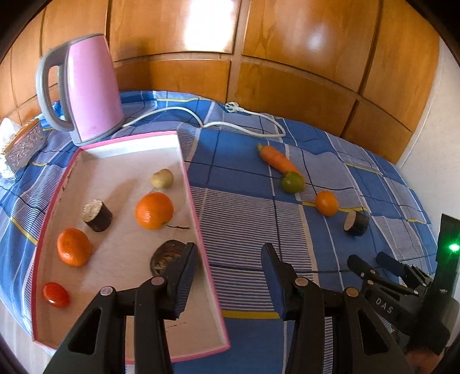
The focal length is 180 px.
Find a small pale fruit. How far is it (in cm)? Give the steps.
Location: (162, 179)
Opposite edges: (157, 171), (167, 188)
Apparent size = √((167 − 157)² + (188 − 171)²) = 20 px
True size ≈ 2.4 cm
Distance = focal length × true size / apparent size = 180 × 2.4 / 20 = 21.6 cm
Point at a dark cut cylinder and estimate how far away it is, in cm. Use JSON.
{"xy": [96, 216], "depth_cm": 14.8}
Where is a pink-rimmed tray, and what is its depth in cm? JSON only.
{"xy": [114, 172], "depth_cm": 22.6}
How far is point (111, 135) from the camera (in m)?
0.29
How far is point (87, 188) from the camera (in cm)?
19.8
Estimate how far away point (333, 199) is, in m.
0.22
